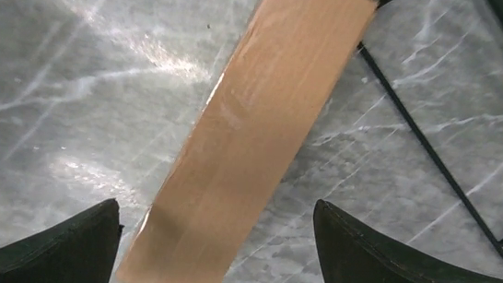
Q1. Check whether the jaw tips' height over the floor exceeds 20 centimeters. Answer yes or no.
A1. No.

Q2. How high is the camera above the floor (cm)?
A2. Approx. 27.0 centimeters.

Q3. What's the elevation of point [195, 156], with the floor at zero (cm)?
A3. Approx. 9.9 centimeters.

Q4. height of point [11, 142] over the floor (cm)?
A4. Approx. 0.0 centimeters.

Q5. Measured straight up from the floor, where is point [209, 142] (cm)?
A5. Approx. 9.9 centimeters.

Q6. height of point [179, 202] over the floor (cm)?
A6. Approx. 9.9 centimeters.

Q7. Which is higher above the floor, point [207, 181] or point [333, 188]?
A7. Point [207, 181].

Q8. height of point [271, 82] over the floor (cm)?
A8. Approx. 9.7 centimeters.

